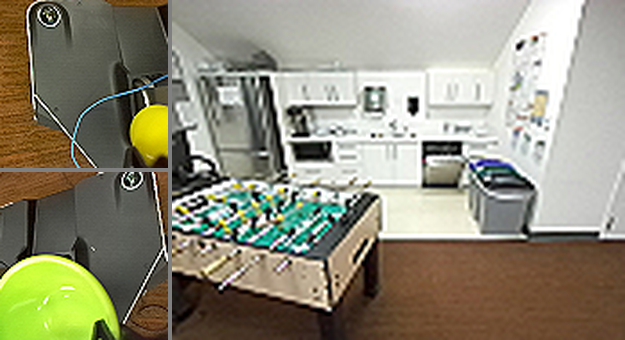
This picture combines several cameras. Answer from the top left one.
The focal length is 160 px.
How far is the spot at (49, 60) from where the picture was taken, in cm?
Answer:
About 41.0 cm
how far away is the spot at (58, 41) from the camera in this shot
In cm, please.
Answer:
About 42.0 cm
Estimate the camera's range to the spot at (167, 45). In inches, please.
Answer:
About 19.1 in
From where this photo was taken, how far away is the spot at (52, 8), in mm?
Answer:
About 414 mm
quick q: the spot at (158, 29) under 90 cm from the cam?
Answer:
Yes
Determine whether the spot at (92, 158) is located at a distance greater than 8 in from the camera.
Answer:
Yes
